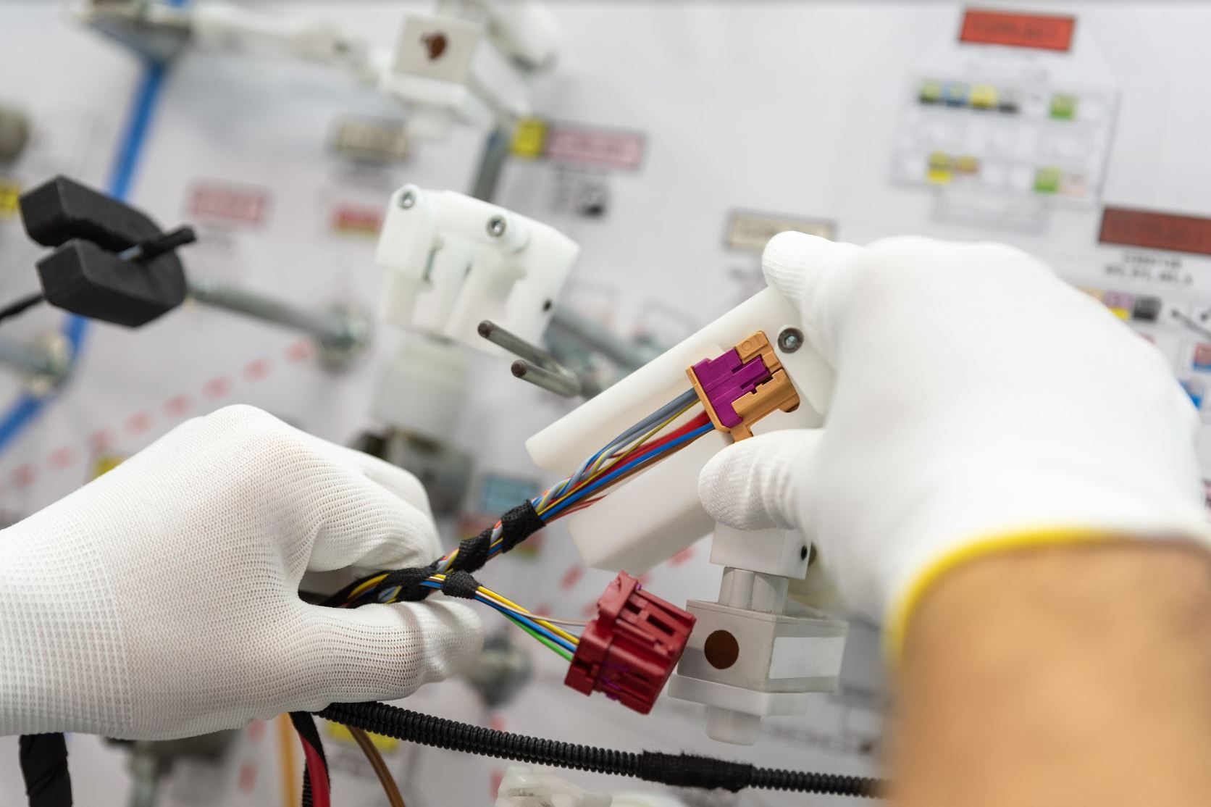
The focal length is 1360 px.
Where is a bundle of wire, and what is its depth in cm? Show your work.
Position in the image: (556, 507)
Endpoints: (338, 605), (705, 412)
Size in the image = √((705 − 338)² + (605 − 412)²) = 415 px
Physical size ≈ 12.2 cm
Depth = focal length × physical size / size in the image = 1360 × 12.2 / 415 = 40.0 cm
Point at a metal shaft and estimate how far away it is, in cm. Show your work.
Position in the image: (271, 311)
Endpoints: (189, 285), (355, 337)
Size in the image = √((355 − 189)² + (337 − 285)²) = 174 px
Physical size ≈ 7.1 cm
Depth = focal length × physical size / size in the image = 1360 × 7.1 / 174 = 55.5 cm
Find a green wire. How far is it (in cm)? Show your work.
Position in the image: (528, 630)
Endpoints: (397, 587), (569, 655)
Size in the image = √((569 − 397)² + (655 − 587)²) = 185 px
Physical size ≈ 5.2 cm
Depth = focal length × physical size / size in the image = 1360 × 5.2 / 185 = 38.2 cm
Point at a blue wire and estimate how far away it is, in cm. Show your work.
Position in the image: (627, 468)
Endpoints: (542, 515), (713, 424)
Size in the image = √((713 − 542)² + (515 − 424)²) = 194 px
Physical size ≈ 5.7 cm
Depth = focal length × physical size / size in the image = 1360 × 5.7 / 194 = 40.0 cm
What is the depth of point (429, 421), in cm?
54.7
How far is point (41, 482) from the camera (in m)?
0.633
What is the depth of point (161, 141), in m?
0.668
